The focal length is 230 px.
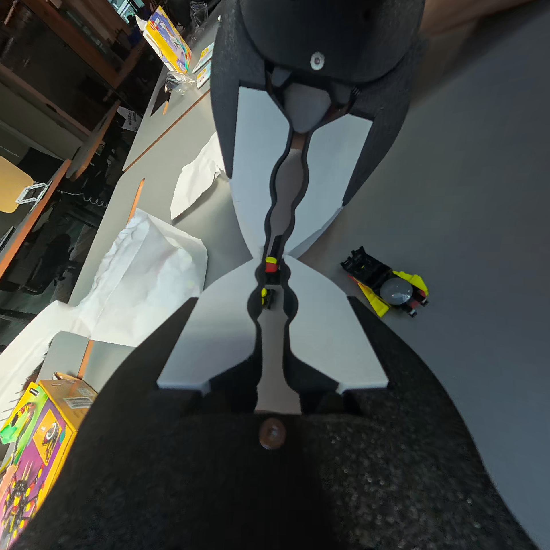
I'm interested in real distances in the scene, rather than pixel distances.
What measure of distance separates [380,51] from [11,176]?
93.57 inches

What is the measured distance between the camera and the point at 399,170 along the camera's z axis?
17.5cm

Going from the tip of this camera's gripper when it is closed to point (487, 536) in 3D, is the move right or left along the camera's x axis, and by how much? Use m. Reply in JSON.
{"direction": "right", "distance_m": 0.035}

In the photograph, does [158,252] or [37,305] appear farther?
[37,305]

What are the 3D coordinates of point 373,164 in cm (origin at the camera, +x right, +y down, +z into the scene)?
(5.0, -5.6, 11.7)

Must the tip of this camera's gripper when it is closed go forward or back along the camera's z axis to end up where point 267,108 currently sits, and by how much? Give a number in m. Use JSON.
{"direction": "back", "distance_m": 0.035}

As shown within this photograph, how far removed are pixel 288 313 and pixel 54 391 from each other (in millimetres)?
303

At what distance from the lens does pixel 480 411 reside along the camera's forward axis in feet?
0.33

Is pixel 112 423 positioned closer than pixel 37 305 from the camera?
Yes

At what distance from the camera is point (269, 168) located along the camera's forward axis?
120 mm

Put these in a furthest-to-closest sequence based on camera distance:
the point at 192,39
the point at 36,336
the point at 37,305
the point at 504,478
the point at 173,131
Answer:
1. the point at 37,305
2. the point at 192,39
3. the point at 173,131
4. the point at 36,336
5. the point at 504,478

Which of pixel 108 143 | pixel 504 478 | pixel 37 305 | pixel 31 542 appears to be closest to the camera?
pixel 31 542

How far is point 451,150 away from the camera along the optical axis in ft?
0.52

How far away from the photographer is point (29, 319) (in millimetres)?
1480

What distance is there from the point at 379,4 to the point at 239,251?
7.32 inches

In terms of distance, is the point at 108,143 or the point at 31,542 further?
the point at 108,143

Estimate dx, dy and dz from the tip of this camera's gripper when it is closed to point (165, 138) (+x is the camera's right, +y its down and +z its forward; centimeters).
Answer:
(-28.4, -34.6, 45.4)

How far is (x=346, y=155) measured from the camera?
4.58 inches

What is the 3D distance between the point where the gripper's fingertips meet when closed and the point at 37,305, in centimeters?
451.9

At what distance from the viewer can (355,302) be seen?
0.301 ft

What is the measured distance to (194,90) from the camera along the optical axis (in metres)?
0.63

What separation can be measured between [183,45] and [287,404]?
119.3cm

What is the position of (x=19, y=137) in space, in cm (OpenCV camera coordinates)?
(-394.2, -212.9, 356.2)

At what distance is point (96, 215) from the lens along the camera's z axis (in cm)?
212.6

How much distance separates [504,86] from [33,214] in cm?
210.3

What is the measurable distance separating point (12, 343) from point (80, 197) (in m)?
2.15

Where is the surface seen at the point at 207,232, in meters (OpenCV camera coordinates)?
(-0.084, -0.053, 0.289)
